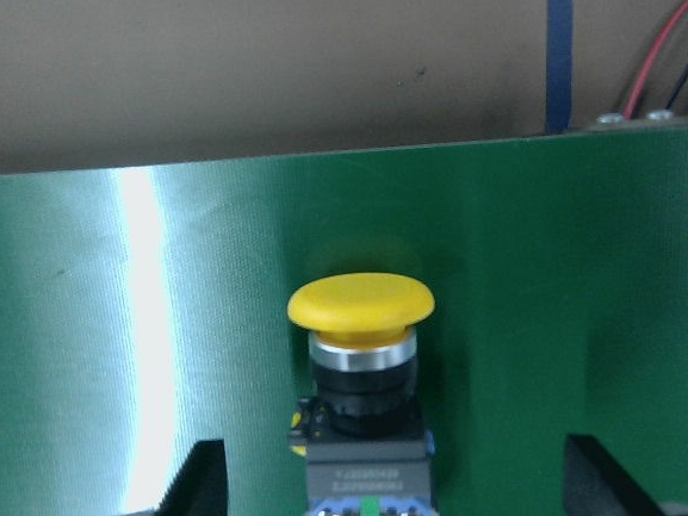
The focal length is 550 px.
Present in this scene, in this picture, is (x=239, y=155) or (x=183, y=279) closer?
(x=183, y=279)

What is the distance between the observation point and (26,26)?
23.2 cm

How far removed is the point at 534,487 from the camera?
0.178 metres

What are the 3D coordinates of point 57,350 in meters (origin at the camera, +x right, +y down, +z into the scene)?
(-0.093, 0.030, 0.181)

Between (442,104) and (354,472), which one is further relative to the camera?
(442,104)

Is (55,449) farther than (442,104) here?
No

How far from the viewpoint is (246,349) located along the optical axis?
0.178 meters

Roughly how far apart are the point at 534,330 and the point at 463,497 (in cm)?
5.9

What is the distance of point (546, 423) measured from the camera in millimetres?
175

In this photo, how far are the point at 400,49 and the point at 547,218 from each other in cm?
10.2

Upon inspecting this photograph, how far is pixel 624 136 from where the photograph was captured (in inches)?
6.21

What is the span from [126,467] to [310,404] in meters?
0.068

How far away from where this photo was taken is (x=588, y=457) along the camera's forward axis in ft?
0.431

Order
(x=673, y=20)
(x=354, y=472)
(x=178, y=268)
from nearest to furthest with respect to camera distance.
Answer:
(x=354, y=472) < (x=178, y=268) < (x=673, y=20)

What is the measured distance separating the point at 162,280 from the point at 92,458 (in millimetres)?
66

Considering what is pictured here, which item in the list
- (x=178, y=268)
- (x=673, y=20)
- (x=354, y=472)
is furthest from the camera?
(x=673, y=20)

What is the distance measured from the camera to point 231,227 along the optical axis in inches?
6.74

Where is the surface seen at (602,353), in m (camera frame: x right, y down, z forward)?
(0.080, 0.030, 0.171)

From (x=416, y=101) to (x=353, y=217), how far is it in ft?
0.275

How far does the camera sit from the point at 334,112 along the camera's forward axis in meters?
0.230

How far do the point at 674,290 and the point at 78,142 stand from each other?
0.767ft

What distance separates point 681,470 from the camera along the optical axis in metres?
0.174

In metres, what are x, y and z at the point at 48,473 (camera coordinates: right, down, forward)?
(-0.099, 0.072, 0.188)
